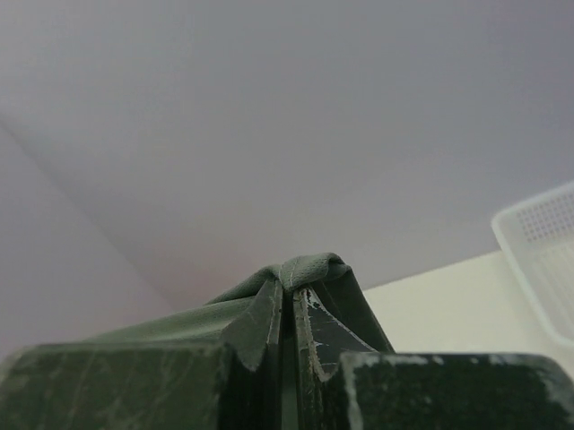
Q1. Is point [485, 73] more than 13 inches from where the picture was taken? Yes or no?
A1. Yes

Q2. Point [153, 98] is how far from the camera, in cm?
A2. Around 82.3 centimetres

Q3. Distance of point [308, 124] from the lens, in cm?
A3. Around 77.7 centimetres

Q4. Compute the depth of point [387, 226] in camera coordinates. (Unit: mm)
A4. Around 862 millimetres

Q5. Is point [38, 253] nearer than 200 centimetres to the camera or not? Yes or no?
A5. Yes

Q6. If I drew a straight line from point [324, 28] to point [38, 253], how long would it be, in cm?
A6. Around 82.1 centimetres

